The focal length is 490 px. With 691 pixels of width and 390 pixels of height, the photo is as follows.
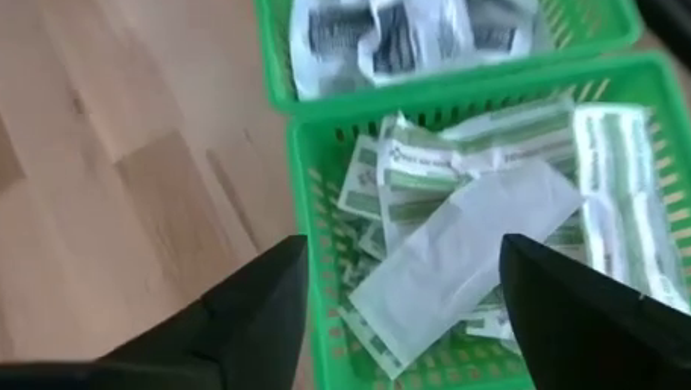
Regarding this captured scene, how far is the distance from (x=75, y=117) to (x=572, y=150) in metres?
0.250

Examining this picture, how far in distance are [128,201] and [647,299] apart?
0.240 m

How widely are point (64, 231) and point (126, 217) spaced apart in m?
0.033

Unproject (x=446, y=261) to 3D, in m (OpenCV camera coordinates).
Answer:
(0.037, 0.024, 0.181)

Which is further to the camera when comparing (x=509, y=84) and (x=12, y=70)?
(x=12, y=70)

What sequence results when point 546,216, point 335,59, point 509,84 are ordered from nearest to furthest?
point 546,216 → point 509,84 → point 335,59

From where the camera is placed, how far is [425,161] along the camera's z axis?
18.6 centimetres

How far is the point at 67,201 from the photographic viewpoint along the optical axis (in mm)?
258

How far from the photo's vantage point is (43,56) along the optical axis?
281mm

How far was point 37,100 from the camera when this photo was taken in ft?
0.900

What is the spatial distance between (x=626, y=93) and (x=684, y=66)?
0.259 ft

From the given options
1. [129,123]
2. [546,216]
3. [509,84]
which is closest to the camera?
[546,216]

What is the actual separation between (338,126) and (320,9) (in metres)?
0.057

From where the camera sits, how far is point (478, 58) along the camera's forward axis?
20.5cm

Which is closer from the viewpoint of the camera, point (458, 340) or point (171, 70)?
point (458, 340)

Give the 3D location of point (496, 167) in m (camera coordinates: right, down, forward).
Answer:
(0.058, -0.011, 0.187)

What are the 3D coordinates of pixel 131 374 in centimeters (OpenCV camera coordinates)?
(-1.7, 1.4, 4.1)

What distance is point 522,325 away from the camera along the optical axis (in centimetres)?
9.4

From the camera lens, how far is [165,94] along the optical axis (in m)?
0.267

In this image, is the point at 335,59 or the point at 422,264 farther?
the point at 335,59

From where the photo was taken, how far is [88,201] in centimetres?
25.7

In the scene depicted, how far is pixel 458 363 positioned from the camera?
0.178 m

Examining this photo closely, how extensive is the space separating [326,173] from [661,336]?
0.154 metres
